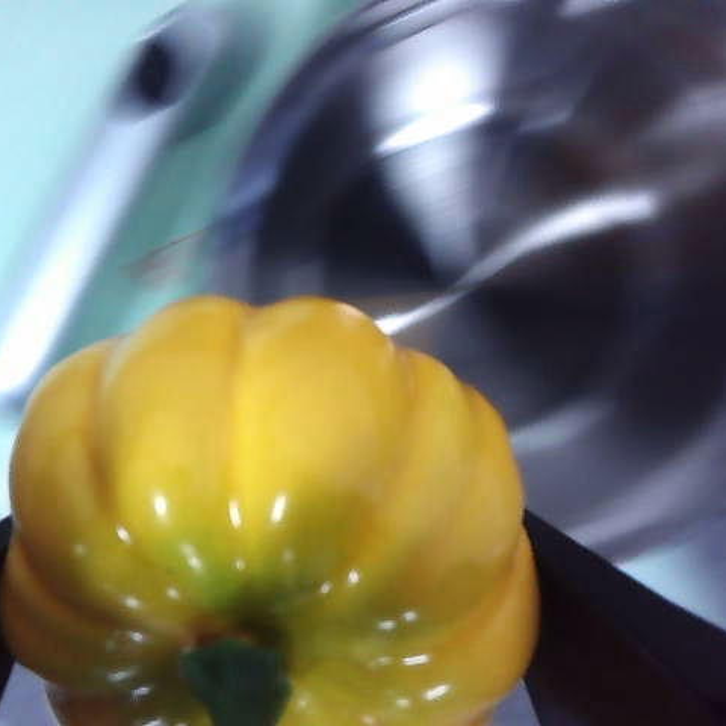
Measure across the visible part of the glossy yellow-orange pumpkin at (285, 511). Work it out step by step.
True span ≈ 6.3 cm
Opposite edges: (14, 511), (521, 511)
Apparent span = 521 - 14 = 507 px
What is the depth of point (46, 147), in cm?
23.8
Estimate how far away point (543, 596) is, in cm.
9.6
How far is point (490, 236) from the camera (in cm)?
20.7
